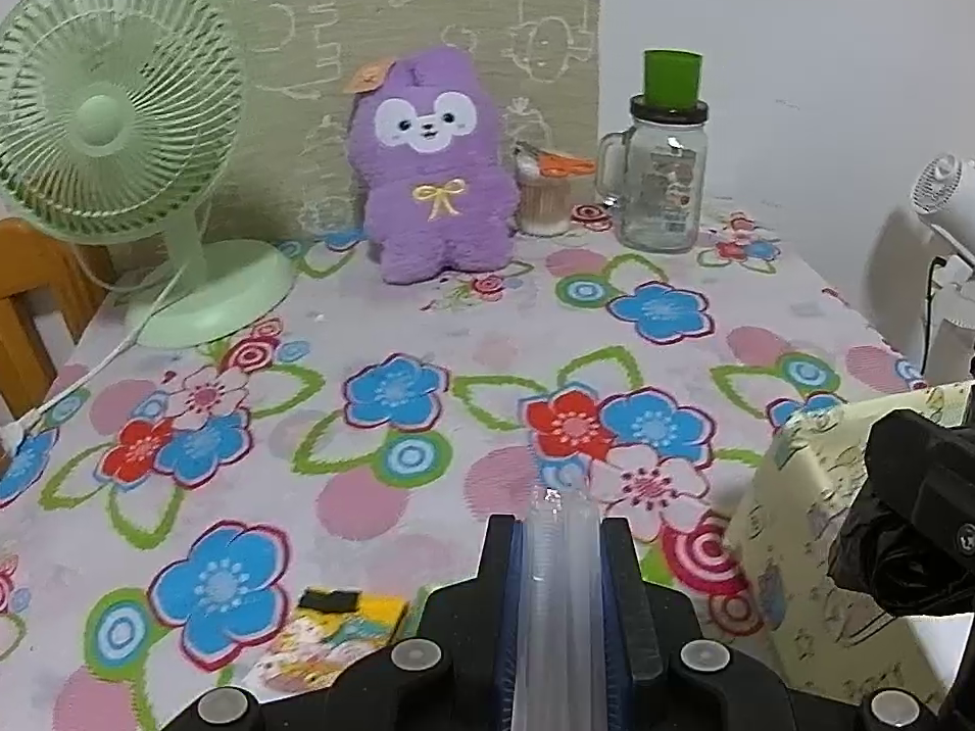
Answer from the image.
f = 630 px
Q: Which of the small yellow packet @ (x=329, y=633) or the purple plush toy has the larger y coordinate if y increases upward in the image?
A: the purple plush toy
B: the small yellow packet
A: A
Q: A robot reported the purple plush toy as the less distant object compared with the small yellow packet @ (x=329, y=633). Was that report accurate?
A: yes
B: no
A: B
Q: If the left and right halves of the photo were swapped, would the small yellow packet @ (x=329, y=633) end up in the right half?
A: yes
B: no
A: A
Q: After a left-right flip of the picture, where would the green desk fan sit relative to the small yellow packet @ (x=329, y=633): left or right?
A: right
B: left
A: A
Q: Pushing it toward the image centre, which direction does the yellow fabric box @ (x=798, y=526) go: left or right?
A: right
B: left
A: B
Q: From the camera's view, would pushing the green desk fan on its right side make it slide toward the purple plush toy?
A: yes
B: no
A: B
